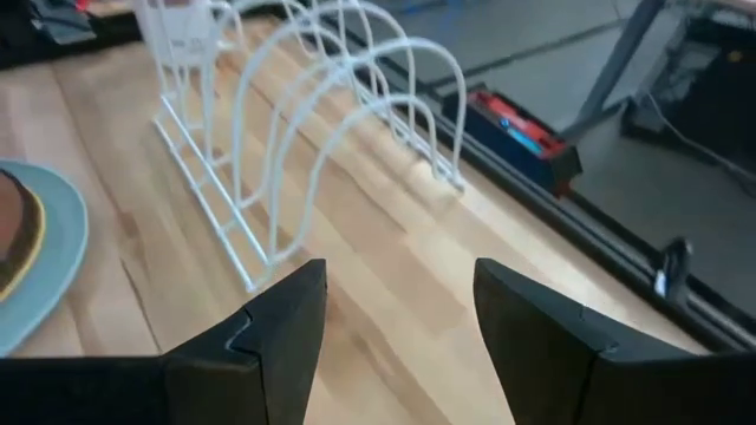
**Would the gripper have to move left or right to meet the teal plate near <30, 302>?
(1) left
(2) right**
1

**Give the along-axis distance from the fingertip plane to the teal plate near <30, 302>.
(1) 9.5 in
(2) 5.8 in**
2

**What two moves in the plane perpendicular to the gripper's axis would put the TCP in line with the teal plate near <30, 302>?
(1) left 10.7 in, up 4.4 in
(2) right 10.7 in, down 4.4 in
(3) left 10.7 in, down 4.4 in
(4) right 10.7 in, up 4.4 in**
3

